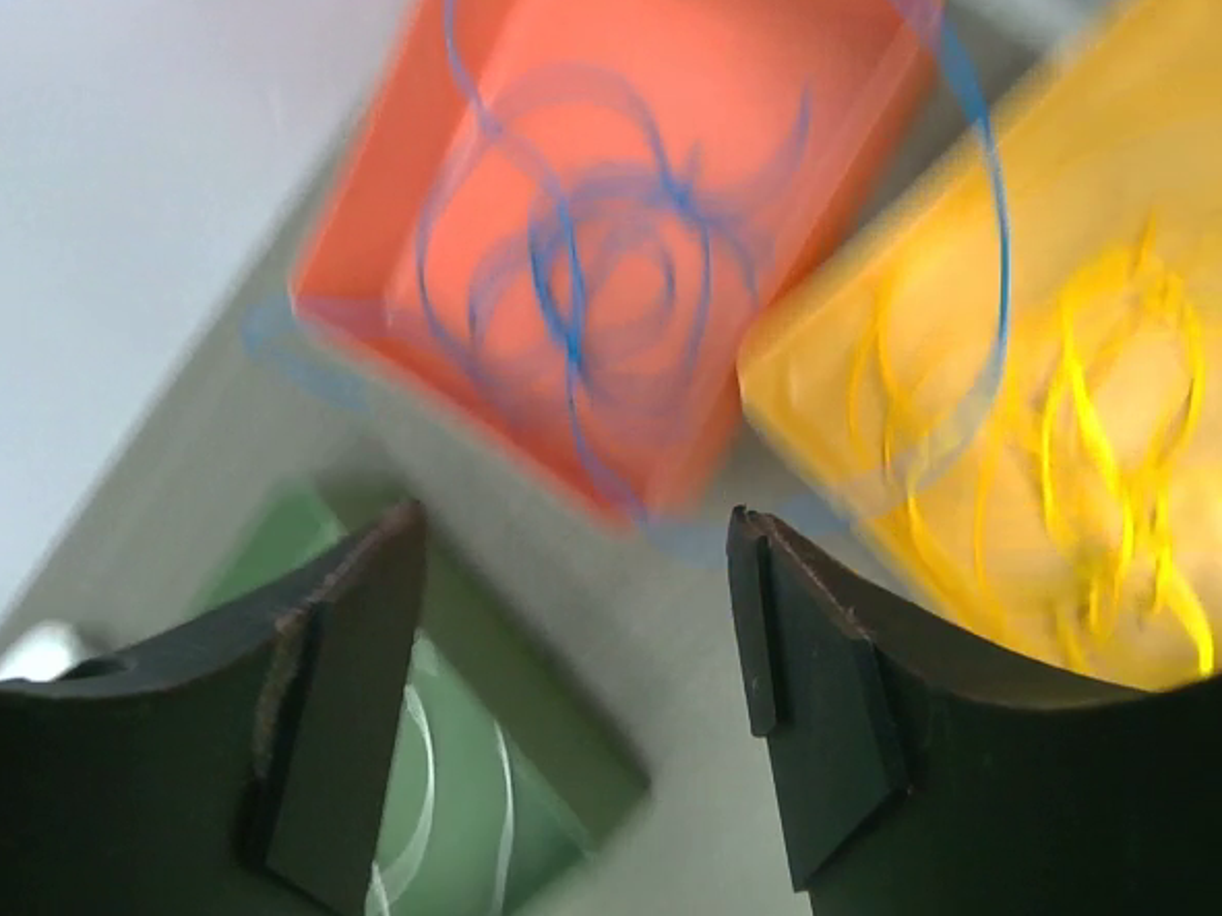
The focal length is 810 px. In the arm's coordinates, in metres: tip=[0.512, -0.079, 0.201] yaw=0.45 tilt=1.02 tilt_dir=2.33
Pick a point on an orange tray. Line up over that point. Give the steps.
Orange tray: at (728, 32)
Where the gripper would land: (792, 513)
Error right in the picture ≈ -0.022 m
Error up in the picture ≈ 0.191 m
Picture right, in the arm's axes = (cos(yaw), sin(yaw)) = (cos(0.45), sin(0.45)) = (0.900, 0.435)
Picture up, in the arm's axes = (-sin(yaw), cos(yaw)) = (-0.435, 0.900)
Move = error right · picture right + error up · picture up = -0.022 · (0.900, 0.435) + 0.191 · (-0.435, 0.900) = (-0.103, 0.162) m
Goal = tip + move = (0.512, -0.079) + (-0.103, 0.162) = (0.409, 0.083) m
Length of the move = √((-0.103)² + 0.162²) = 0.192 m
Lined up before the move (within 0.02 m)? 0.192 ≥ 0.02, so no
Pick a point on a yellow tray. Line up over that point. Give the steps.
Yellow tray: at (1127, 137)
Where the gripper would land: (792, 513)
Error right in the picture ≈ 0.112 m
Error up in the picture ≈ 0.127 m
Picture right, in the arm's axes = (cos(yaw), sin(yaw)) = (cos(0.45), sin(0.45)) = (0.900, 0.435)
Picture up, in the arm's axes = (-sin(yaw), cos(yaw)) = (-0.435, 0.900)
Move = error right · picture right + error up · picture up = 0.112 · (0.900, 0.435) + 0.127 · (-0.435, 0.900) = (0.046, 0.163) m
Goal = tip + move = (0.512, -0.079) + (0.046, 0.163) = (0.558, 0.084) m
Length of the move = √(0.046² + 0.163²) = 0.169 m
Lined up before the move (within 0.02 m)? 0.169 ≥ 0.02, so no
